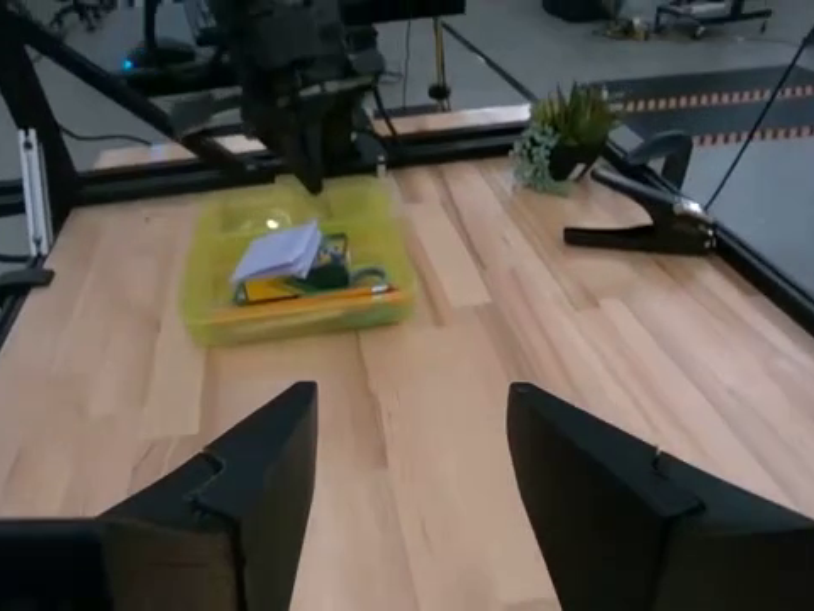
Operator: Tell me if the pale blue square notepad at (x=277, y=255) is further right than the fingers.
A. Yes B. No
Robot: B. No
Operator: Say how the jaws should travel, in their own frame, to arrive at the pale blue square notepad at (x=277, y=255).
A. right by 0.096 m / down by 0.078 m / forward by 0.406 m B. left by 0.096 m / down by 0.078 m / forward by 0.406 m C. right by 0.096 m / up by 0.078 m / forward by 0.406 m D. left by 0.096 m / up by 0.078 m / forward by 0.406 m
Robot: B. left by 0.096 m / down by 0.078 m / forward by 0.406 m
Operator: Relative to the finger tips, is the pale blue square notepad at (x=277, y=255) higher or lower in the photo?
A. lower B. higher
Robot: B. higher
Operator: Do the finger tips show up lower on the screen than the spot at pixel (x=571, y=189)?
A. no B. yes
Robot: B. yes
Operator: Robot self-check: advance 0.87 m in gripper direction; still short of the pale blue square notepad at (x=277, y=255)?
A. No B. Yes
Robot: A. No
